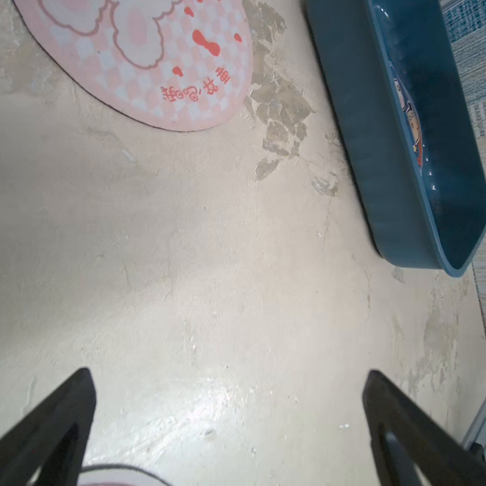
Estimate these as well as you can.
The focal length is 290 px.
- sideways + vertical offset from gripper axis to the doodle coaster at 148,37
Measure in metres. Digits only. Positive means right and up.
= [-0.058, 0.105]
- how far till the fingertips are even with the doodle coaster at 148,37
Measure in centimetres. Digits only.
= 15.9
